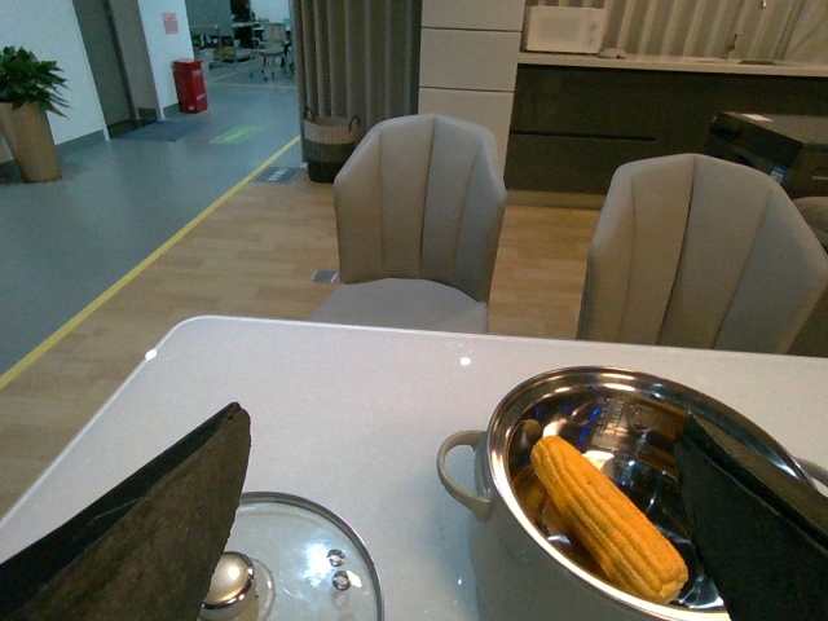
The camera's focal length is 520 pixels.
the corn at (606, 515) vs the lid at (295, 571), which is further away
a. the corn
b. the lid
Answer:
b
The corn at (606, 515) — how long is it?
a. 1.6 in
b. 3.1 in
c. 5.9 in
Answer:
c
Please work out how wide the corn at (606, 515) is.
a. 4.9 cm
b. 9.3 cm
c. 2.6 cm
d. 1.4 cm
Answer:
a
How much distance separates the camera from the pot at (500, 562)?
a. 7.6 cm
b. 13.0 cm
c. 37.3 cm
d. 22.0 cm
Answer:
c
